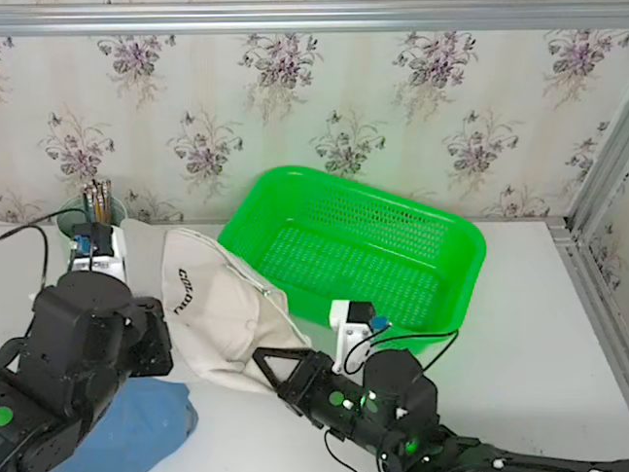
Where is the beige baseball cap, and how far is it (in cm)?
(220, 313), 86.0 cm
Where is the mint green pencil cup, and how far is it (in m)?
(84, 236), 0.604 m
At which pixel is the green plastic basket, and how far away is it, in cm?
(416, 272), 115.9 cm
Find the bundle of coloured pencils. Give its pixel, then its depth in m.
(97, 196), 1.022 m
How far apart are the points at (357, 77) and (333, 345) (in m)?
0.488
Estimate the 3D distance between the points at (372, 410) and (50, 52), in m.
0.704
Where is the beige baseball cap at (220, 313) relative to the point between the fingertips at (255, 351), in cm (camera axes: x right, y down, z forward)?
-4.1, -4.4, 2.2
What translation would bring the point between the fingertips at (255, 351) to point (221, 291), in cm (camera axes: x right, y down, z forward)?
-4.0, -7.1, 2.6
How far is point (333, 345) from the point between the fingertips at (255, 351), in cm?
10.2
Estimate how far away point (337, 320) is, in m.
0.800
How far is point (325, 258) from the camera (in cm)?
117.8
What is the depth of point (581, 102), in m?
1.101
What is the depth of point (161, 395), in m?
0.900
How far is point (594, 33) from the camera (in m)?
1.025
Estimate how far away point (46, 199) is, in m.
1.224
